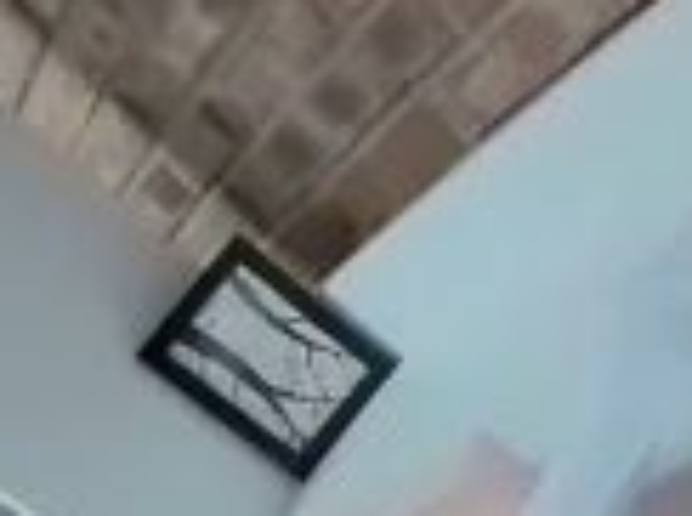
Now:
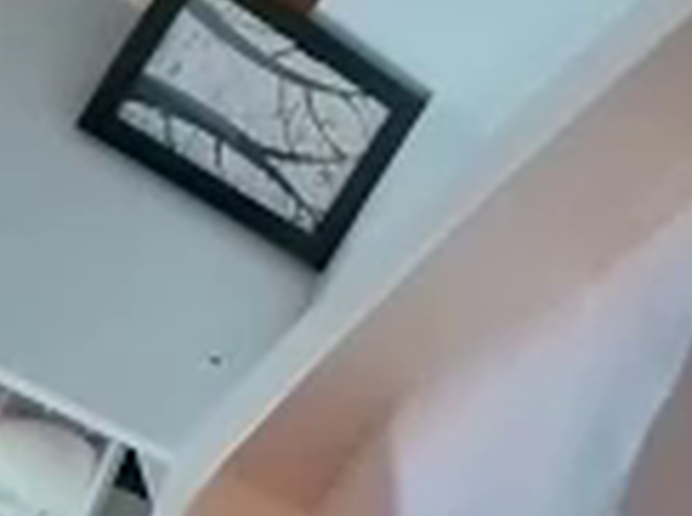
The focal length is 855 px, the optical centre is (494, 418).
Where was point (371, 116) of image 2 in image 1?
[353, 371]
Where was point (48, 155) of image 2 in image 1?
[111, 373]
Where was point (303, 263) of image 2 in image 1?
[289, 475]
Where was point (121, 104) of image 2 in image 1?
[171, 344]
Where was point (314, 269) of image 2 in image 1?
[297, 480]
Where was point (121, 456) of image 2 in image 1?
out of view
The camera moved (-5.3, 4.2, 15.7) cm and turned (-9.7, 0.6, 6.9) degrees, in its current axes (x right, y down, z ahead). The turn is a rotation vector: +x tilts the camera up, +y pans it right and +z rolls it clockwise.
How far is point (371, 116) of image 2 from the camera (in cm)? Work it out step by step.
In image 1: (353, 371)
Lens distortion: too large to triangulate
Depth ≈ 45.7 cm
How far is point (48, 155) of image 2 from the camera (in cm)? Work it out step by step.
In image 1: (111, 373)
Lens distortion: too large to triangulate
Depth ≈ 39.5 cm
